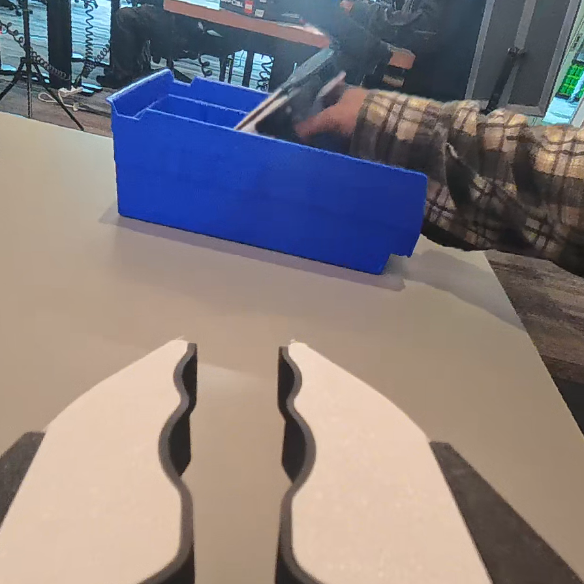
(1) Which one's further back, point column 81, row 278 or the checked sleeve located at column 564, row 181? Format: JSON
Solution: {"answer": "checked sleeve located at column 564, row 181"}
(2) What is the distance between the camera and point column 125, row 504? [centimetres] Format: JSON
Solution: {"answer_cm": 7.3}
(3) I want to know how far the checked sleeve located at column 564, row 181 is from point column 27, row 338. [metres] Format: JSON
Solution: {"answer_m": 0.434}
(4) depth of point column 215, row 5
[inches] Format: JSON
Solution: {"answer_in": 71.0}
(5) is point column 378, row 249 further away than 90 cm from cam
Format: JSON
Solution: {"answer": false}
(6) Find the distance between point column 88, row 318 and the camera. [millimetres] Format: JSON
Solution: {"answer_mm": 358}
